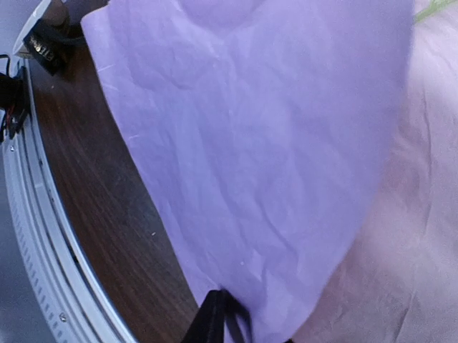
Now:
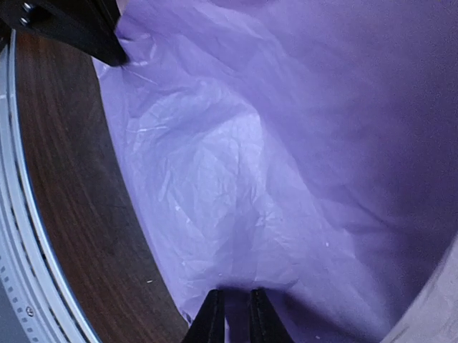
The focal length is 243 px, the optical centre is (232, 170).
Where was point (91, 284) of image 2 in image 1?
[112, 260]
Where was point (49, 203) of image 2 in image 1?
[76, 208]
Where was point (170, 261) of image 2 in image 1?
[165, 204]
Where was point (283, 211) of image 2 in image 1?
[230, 135]
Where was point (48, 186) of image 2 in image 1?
[75, 196]
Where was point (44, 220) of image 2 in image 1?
[73, 224]
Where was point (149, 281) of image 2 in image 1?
[153, 234]
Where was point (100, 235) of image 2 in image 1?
[116, 212]
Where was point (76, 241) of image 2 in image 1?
[99, 227]
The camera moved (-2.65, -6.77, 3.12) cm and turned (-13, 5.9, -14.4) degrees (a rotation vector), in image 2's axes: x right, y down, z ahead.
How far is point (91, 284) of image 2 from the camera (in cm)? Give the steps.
In image 1: (112, 260)
Lens distortion: too large to triangulate
Estimated depth ≈ 12.6 cm
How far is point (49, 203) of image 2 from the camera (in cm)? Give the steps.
In image 1: (76, 208)
Lens distortion: too large to triangulate
Estimated depth ≈ 13.8 cm
